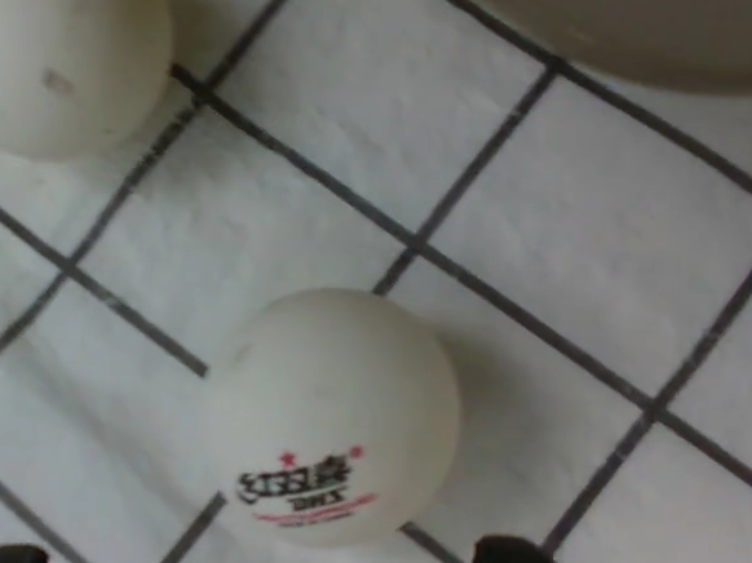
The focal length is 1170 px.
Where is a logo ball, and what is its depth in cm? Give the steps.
Location: (331, 416)
Edges: (199, 418), (461, 418)
Size in pixels = 461 - 199 = 262 px
Actual size ≈ 3.9 cm
Distance = focal length × actual size / size in pixels = 1170 × 3.9 / 262 = 17.4 cm
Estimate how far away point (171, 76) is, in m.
0.22
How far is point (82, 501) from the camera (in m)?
0.20
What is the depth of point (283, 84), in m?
0.21
